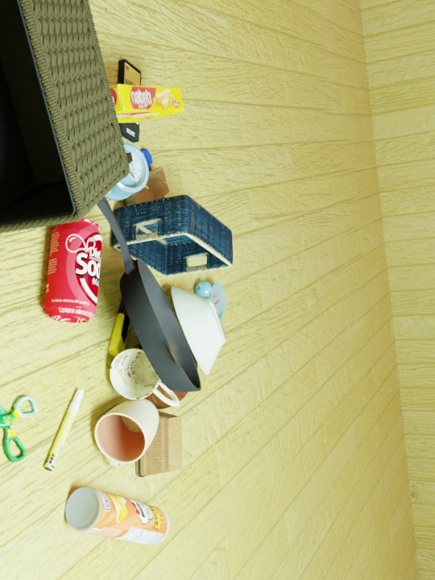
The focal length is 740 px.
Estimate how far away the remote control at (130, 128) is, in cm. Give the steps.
Edge pixels: (128, 61), (128, 140)
Physical size across the view ~ 13.8 cm
Apparent size = 140 - 61 = 79 px
Distance from the camera = focal length * physical size / apparent size = 740 * 13.8 / 79 = 129.3 cm
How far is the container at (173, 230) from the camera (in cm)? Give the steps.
Edge pixels: (123, 232), (231, 233)
Physical size across the view ~ 18.6 cm
Apparent size = sqrt((231 - 123)**2 + (233 - 232)**2) = 108 px
Distance from the camera = focal length * physical size / apparent size = 740 * 18.6 / 108 = 127.4 cm
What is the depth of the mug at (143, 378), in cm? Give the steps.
Edge pixels: (120, 351), (163, 408)
Physical size across the view ~ 11.5 cm
Apparent size = sqrt((163 - 120)**2 + (408 - 351)**2) = 71 px
Distance from the camera = focal length * physical size / apparent size = 740 * 11.5 / 71 = 119.9 cm
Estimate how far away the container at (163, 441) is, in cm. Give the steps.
Edge pixels: (160, 412), (160, 473)
Physical size across the view ~ 10.5 cm
Apparent size = 473 - 412 = 61 px
Distance from the camera = focal length * physical size / apparent size = 740 * 10.5 / 61 = 127.4 cm
